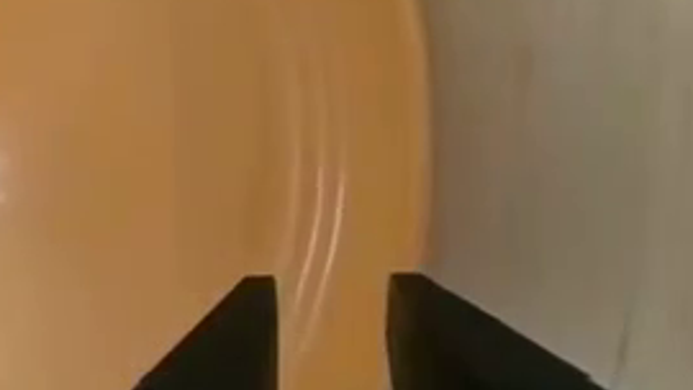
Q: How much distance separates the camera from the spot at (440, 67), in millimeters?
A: 154 mm
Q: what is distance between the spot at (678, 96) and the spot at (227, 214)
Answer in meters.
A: 0.09 m
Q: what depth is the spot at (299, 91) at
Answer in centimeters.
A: 16 cm
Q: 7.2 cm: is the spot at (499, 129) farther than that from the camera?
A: yep
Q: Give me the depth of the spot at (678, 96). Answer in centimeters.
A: 14 cm
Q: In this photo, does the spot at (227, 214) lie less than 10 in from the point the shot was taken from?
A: yep
